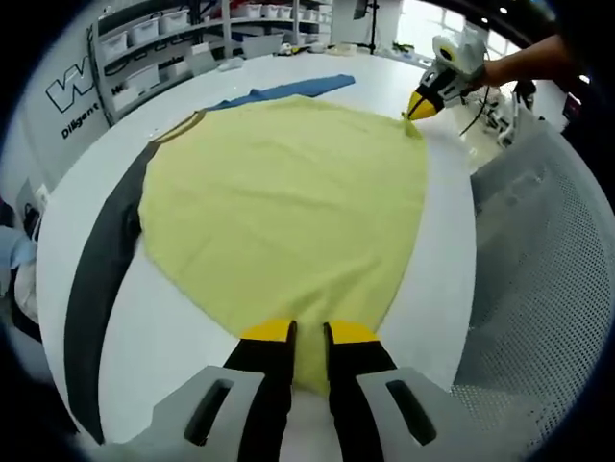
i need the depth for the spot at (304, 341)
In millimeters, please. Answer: 116
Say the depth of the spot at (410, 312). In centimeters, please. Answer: 12.5
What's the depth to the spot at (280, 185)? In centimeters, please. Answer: 19.4
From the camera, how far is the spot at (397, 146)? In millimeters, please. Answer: 245
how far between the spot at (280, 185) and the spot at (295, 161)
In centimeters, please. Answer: 4.1
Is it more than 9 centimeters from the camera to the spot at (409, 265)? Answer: Yes.
